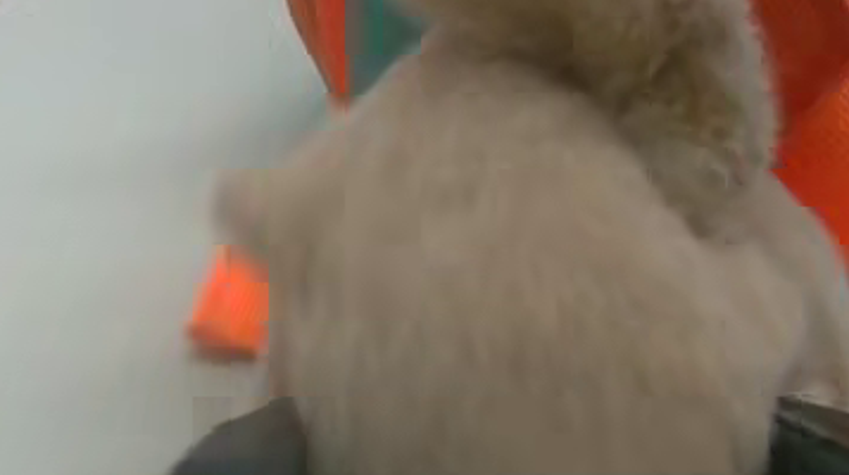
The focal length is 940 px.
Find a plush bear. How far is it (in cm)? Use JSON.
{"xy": [552, 286], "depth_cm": 8.3}
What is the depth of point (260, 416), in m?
0.09
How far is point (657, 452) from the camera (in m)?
0.08
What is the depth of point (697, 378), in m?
0.08
